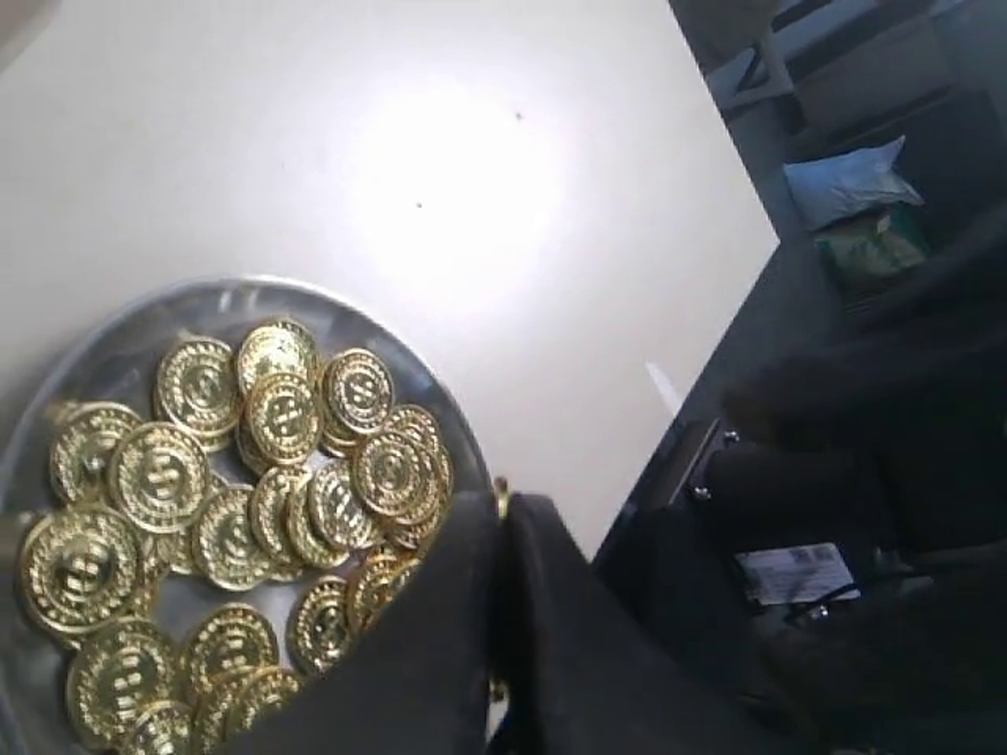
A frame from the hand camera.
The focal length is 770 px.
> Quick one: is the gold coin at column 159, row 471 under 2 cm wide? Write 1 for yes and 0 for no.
0
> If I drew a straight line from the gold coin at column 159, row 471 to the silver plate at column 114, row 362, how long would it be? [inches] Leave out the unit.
1.5
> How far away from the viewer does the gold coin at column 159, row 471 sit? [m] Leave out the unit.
0.249
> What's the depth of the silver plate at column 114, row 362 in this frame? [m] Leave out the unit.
0.249
